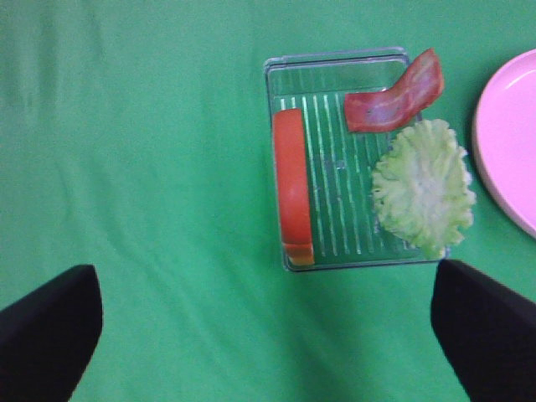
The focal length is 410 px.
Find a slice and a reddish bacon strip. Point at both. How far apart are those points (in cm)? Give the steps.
Slice: at (289, 137), depth: about 27.5 cm
Reddish bacon strip: at (383, 110), depth: about 41.1 cm
Gap in the image plane: about 10.9 cm
Depth gap = 41.1 - 27.5 = 13.6 cm
Straight-line distance = sqrt(gap in the image plane^2 + depth gap^2) = sqrt(10.9^2 + 13.6^2) = 17.4 cm
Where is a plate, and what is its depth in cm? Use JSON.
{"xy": [505, 117], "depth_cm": 40.1}
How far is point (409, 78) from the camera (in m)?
0.37
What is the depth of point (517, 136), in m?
0.40
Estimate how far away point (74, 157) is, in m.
0.40
